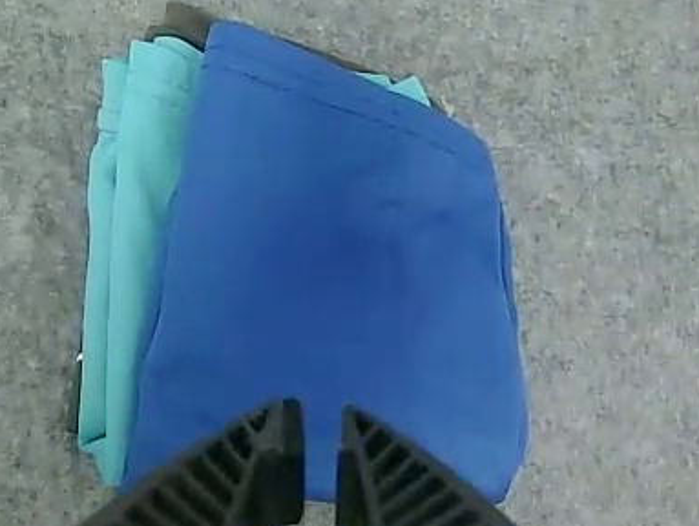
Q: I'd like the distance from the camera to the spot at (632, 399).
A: Around 0.415 meters.
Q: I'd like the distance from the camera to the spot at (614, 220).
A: Around 0.438 meters.
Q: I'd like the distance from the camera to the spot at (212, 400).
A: Around 0.297 meters.
